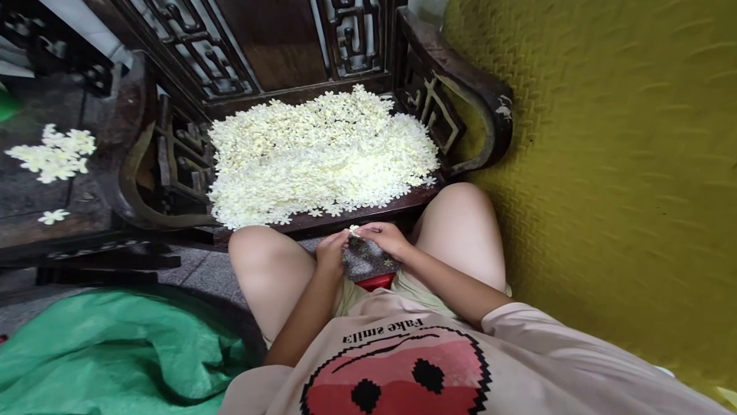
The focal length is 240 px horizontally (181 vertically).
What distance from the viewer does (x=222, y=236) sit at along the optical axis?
55.5cm

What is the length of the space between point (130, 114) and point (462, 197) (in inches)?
24.55

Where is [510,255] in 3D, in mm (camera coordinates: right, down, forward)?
(293, 131, 491)

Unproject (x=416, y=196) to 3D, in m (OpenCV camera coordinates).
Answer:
(0.117, -0.033, 0.598)

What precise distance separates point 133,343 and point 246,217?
1.448 ft

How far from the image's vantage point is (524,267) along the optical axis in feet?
1.451

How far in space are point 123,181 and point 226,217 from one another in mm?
216

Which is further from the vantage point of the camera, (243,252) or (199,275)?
(199,275)

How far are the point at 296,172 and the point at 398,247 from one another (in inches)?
11.53

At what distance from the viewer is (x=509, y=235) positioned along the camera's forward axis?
1.562ft

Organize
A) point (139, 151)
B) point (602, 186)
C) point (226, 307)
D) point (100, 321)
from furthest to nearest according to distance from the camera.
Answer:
point (226, 307)
point (100, 321)
point (139, 151)
point (602, 186)

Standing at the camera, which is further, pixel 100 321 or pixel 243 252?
pixel 100 321

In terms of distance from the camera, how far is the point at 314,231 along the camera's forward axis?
0.921 meters

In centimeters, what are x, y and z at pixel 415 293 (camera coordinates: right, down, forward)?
(8.3, 20.1, 40.7)

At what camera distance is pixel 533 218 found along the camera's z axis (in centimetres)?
39.4

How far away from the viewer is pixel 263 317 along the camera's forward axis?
14.81 inches

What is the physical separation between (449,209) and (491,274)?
167 mm

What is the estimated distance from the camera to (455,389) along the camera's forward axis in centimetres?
17.4

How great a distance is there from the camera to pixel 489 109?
0.384 metres

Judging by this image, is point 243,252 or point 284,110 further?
point 284,110

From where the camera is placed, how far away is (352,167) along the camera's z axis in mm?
544

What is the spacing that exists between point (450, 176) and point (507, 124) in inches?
9.02

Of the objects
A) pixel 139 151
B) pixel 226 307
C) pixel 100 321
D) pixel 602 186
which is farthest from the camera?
pixel 226 307
